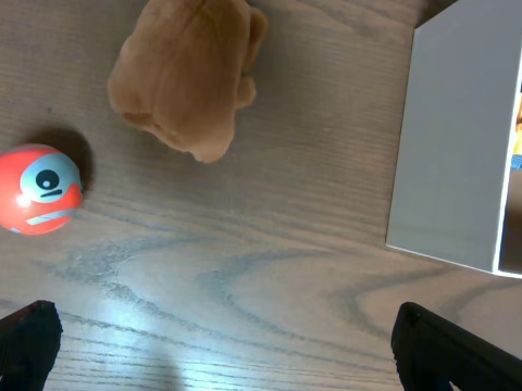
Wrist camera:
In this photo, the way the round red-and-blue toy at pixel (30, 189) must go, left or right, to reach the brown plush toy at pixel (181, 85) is right.
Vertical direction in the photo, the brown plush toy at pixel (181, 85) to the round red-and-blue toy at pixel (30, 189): down.
